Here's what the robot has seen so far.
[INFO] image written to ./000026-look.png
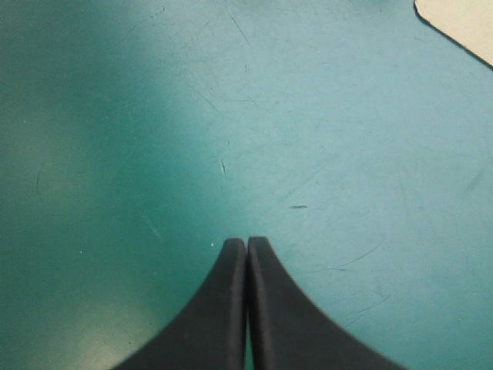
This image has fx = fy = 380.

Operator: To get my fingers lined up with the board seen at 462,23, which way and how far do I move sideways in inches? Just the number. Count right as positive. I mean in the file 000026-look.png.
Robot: +5.5
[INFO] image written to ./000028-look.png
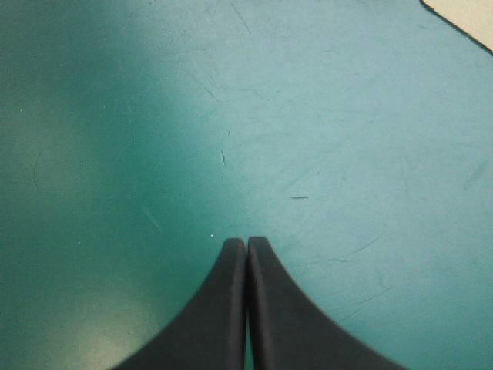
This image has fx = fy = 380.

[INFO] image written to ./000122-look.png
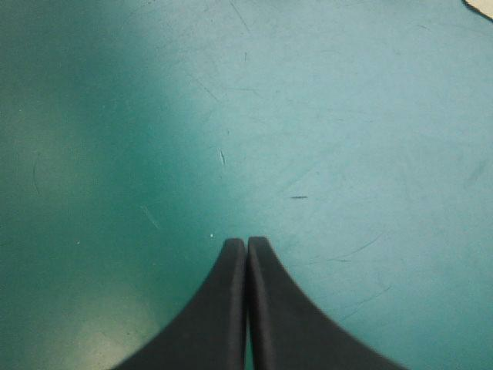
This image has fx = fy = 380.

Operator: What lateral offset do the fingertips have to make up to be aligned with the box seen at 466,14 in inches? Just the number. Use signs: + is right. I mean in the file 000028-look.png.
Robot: +5.5
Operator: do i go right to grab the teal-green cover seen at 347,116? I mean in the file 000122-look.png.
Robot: Yes
